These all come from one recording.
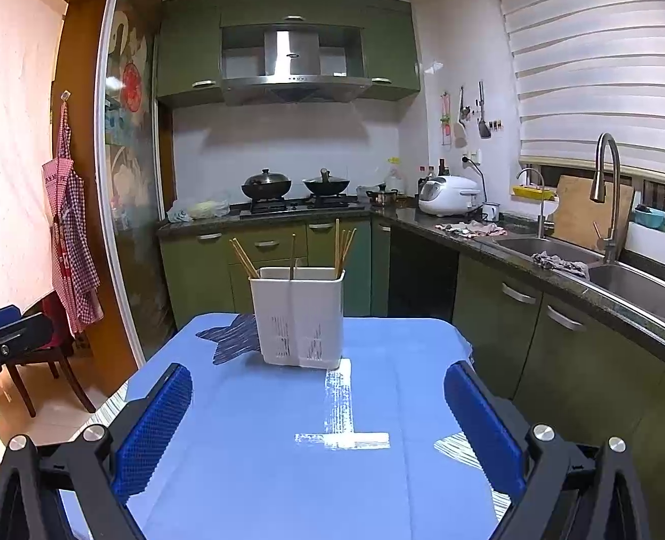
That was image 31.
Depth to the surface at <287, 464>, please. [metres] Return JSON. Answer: {"estimate_m": 0.31}
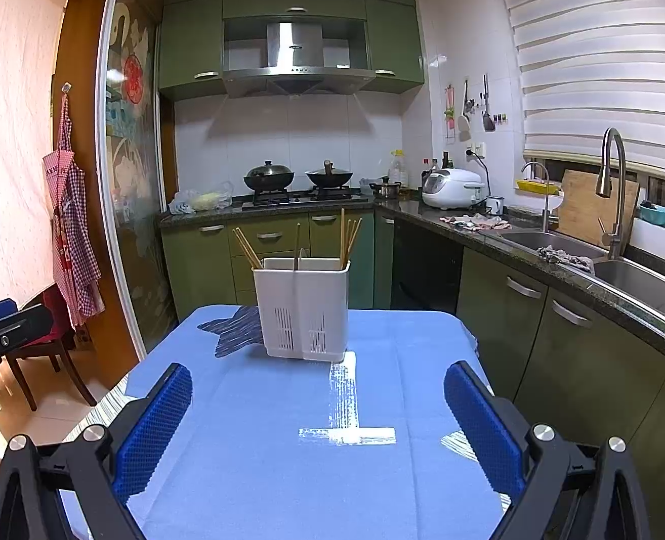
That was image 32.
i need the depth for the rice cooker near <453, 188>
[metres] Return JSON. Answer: {"estimate_m": 1.46}
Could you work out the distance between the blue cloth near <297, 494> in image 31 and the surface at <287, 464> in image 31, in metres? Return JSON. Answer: {"estimate_m": 0.05}
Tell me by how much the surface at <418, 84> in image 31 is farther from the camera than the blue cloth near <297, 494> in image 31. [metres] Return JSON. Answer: {"estimate_m": 1.58}
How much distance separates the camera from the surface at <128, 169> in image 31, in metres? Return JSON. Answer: {"estimate_m": 1.26}
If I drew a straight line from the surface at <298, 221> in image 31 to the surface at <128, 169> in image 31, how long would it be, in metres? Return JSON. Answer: {"estimate_m": 0.99}
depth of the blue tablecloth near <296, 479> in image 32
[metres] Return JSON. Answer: {"estimate_m": 0.28}
